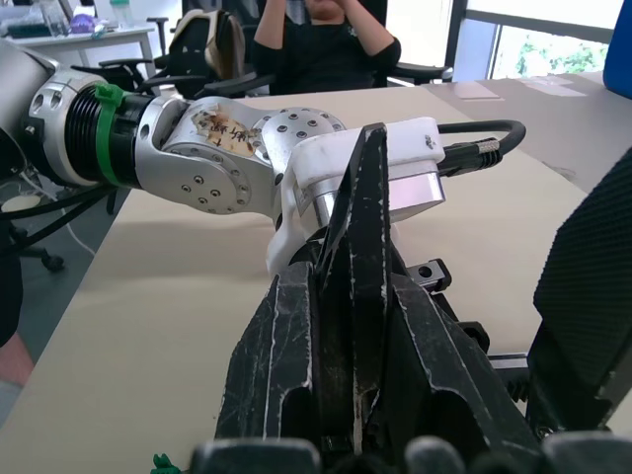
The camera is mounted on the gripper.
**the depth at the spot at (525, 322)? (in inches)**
Roughly 7.9 in.

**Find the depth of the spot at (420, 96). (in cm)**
Roughly 57.3 cm.

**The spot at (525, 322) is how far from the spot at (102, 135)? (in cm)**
Roughly 24.4 cm.

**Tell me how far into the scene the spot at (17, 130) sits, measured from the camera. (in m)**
Roughly 0.204 m.

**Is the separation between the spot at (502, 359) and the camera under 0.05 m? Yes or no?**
No.

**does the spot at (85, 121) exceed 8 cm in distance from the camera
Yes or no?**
Yes.

